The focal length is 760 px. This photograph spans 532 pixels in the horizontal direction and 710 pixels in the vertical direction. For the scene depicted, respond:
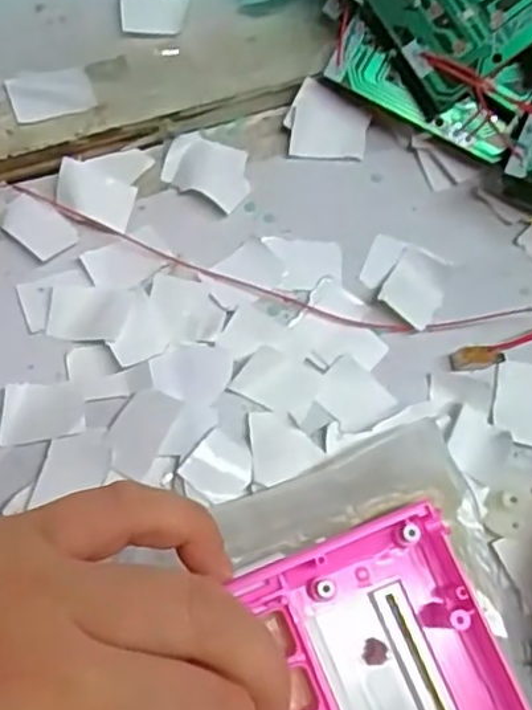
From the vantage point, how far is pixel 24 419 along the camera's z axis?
0.255m

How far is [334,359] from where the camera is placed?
0.271 m

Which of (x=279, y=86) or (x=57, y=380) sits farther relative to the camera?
(x=279, y=86)

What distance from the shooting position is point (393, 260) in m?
0.284

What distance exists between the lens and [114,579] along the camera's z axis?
170mm

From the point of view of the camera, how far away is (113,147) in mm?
290

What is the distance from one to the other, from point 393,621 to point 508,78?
0.188 meters

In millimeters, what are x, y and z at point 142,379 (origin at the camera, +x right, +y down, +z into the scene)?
(-43, 8, 261)

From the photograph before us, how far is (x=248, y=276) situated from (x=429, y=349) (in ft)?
0.229

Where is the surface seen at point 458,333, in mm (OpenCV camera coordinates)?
(68, -8, 276)

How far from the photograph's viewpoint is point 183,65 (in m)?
0.290

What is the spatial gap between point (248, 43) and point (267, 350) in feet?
0.410

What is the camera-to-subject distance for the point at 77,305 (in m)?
0.269

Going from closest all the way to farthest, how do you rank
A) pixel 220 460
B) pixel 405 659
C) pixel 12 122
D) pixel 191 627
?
pixel 191 627, pixel 405 659, pixel 220 460, pixel 12 122

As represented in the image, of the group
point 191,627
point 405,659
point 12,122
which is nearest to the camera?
point 191,627

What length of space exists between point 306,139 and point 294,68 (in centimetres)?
2.7

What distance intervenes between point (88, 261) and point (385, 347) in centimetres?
11.2

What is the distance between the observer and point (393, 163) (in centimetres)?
30.0

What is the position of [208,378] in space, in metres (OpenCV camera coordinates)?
(-0.020, 0.008, 0.264)

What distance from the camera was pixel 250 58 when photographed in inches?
11.59

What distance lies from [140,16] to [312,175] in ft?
0.299

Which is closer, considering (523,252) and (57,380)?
(57,380)

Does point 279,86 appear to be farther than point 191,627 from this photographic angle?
Yes
